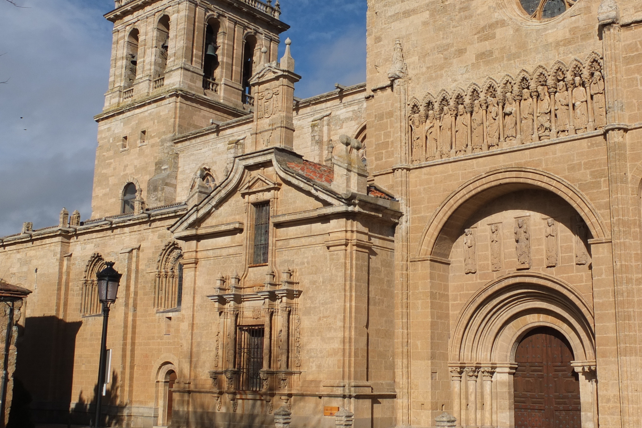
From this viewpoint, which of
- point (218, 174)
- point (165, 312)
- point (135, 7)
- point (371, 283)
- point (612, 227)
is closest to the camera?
point (612, 227)

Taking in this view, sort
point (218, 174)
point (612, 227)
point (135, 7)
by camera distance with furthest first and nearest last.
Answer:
point (135, 7), point (218, 174), point (612, 227)

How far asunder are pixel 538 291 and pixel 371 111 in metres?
6.59

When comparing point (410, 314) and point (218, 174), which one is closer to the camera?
point (410, 314)

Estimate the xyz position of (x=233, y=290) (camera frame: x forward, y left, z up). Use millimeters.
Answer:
(20342, 2273, -2002)

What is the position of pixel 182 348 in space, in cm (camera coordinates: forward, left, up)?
(2174, 383, -372)

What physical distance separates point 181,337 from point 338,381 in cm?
579

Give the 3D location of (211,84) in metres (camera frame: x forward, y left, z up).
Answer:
(40.67, 5.69, 6.76)

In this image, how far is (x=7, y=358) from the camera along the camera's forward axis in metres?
9.85

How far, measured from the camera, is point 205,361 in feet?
69.4

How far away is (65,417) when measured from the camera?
32.2 metres

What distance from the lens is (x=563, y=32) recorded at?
57.8 feet

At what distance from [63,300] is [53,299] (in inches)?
16.8

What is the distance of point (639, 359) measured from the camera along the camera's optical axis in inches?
591

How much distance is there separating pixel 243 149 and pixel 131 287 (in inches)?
272

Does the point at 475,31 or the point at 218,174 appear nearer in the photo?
the point at 475,31

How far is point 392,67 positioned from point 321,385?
27.8ft

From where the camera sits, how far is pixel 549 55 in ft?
58.2

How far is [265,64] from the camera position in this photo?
21956 millimetres

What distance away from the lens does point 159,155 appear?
3847 cm

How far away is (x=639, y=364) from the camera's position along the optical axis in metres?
15.0

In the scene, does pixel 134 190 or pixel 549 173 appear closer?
pixel 549 173

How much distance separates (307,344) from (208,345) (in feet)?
11.9
